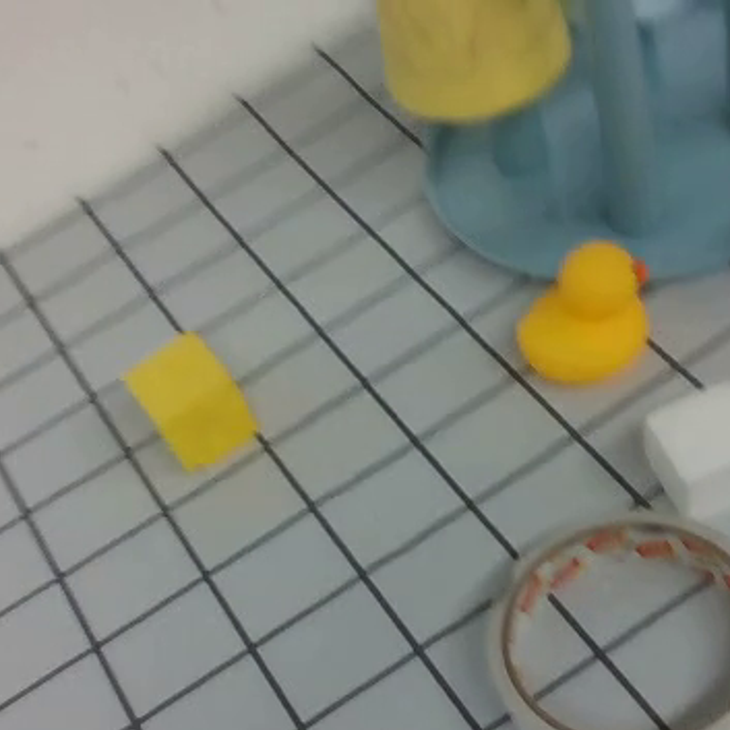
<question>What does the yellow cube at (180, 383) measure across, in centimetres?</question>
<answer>around 3.3 centimetres</answer>
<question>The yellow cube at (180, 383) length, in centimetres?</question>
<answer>around 4.8 centimetres</answer>
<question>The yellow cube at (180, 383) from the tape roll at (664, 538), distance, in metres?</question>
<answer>around 0.197 metres</answer>
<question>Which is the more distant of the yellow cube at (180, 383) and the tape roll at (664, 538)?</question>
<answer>the yellow cube</answer>
